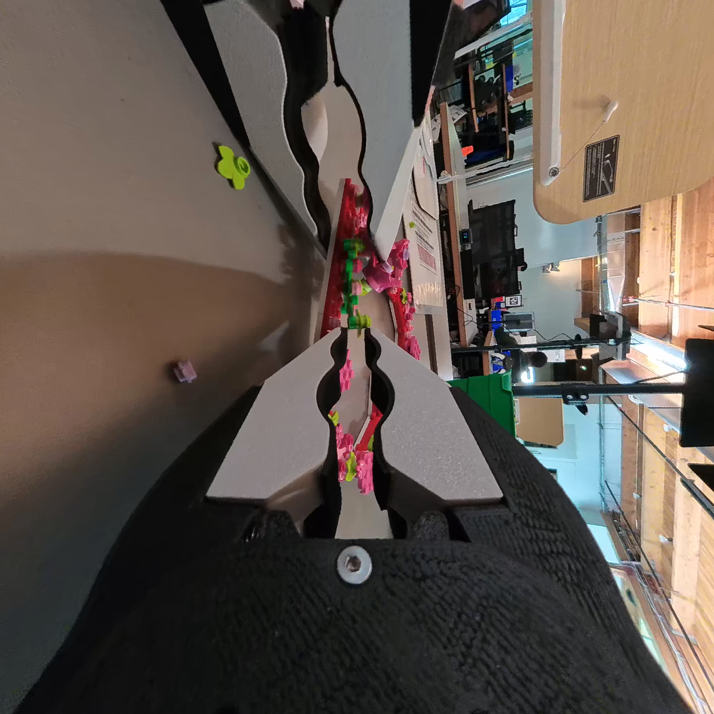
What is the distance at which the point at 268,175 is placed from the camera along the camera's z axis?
138mm

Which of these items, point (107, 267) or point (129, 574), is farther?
point (107, 267)

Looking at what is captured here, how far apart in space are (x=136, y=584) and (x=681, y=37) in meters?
0.634

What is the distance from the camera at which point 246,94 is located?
11.5 cm

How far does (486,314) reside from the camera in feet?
12.440

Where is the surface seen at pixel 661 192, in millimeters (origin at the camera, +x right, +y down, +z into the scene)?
(419, -227, 413)

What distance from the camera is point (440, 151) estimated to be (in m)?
1.518

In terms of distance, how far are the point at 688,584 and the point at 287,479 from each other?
7.751 meters

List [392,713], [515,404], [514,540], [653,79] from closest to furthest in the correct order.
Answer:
[392,713] < [514,540] < [653,79] < [515,404]

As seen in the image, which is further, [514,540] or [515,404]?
[515,404]

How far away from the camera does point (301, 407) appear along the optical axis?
0.289 ft

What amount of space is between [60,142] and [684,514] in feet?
23.563

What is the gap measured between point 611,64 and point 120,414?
57.9 cm

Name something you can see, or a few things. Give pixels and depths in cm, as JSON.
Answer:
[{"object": "pink-flowered strip", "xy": [349, 452], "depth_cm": 17.1}]

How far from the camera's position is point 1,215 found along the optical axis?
6.7cm

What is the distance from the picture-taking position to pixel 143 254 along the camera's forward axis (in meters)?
0.093

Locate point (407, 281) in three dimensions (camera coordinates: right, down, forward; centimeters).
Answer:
(5.9, -8.8, 35.0)

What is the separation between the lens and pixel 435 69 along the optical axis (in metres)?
0.099
